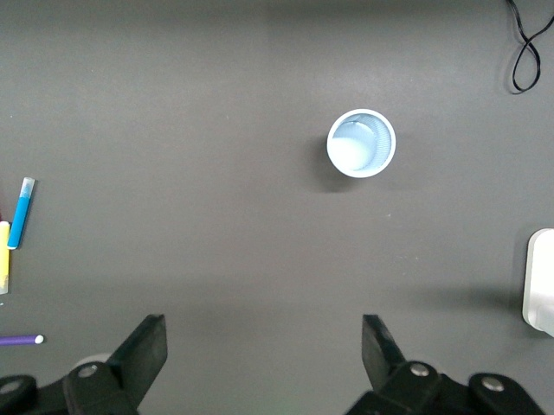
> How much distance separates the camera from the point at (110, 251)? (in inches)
around 23.2 inches
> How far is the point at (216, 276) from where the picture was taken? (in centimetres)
around 58.2 centimetres
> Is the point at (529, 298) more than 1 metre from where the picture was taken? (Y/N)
N
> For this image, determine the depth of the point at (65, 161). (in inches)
around 22.6 inches
